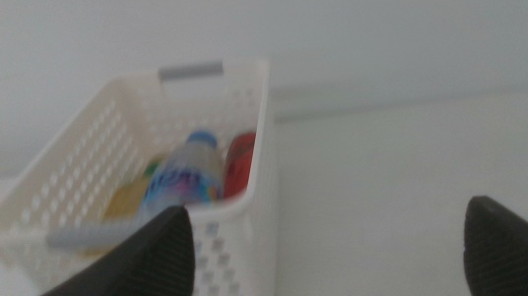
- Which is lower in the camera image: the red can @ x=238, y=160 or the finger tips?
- The finger tips
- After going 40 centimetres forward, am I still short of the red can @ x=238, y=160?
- Nope
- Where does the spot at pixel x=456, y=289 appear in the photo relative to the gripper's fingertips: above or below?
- Below
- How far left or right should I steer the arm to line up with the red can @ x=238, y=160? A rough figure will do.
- Left 8 centimetres
